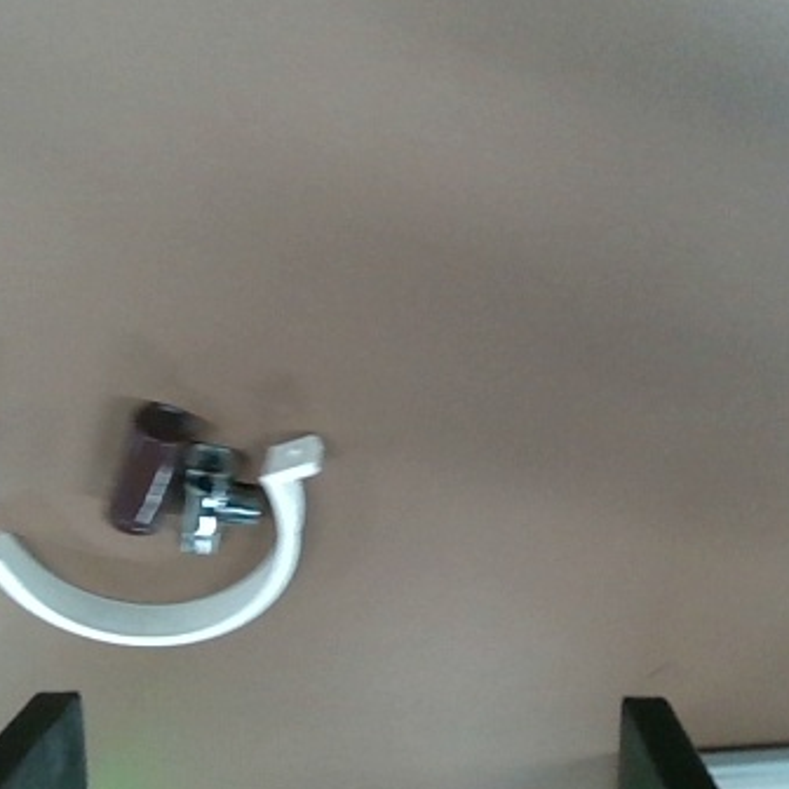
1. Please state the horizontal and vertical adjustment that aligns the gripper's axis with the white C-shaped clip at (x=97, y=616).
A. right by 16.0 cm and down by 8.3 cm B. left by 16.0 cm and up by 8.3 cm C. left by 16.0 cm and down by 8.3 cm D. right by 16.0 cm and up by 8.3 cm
C.
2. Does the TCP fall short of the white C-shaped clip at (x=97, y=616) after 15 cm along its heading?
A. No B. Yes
B.
